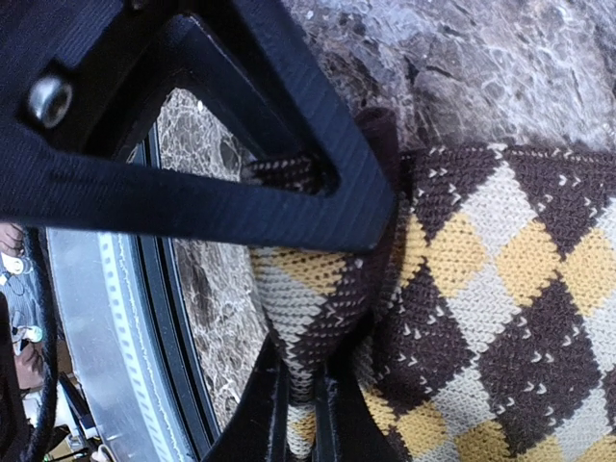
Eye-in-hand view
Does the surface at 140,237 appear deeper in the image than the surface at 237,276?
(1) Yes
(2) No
1
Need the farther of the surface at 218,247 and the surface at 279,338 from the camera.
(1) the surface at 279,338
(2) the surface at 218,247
2
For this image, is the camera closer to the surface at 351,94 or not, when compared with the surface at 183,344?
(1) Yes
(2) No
1
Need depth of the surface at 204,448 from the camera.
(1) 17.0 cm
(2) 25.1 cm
1
